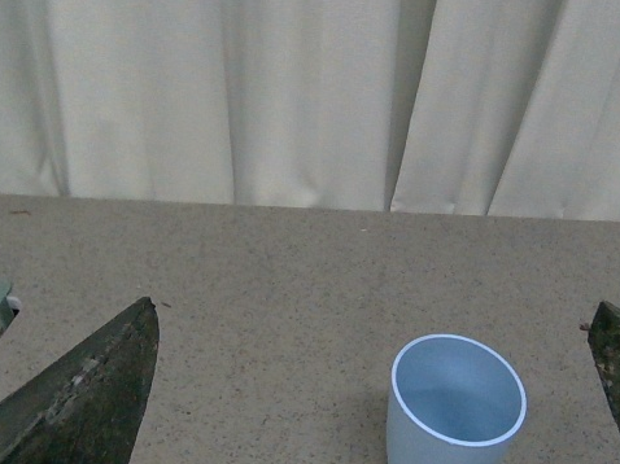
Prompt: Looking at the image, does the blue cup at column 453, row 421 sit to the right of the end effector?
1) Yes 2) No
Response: 1

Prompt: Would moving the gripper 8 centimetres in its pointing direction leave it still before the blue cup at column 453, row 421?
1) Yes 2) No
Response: 1

